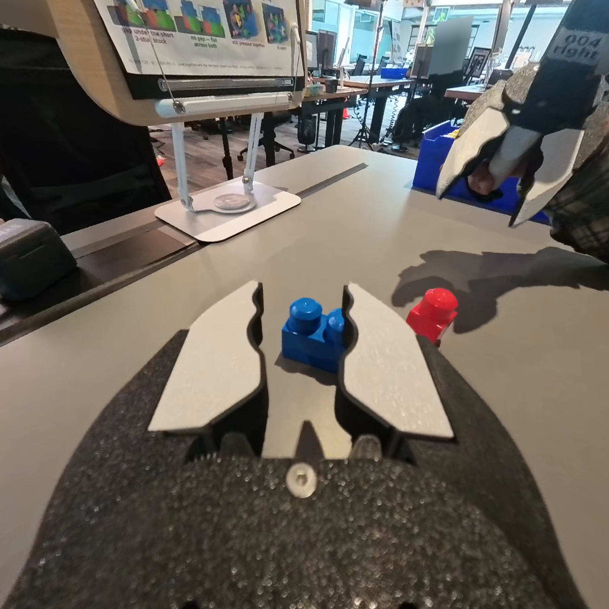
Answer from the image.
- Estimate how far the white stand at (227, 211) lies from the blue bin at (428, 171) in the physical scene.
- 0.430 metres
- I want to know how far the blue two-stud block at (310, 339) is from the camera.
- 0.209 metres
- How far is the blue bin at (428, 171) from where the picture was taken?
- 0.546 metres
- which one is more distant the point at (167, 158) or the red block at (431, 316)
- the point at (167, 158)
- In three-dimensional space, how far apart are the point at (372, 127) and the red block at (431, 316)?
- 4.499 metres
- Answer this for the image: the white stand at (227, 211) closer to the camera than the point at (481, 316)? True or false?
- false
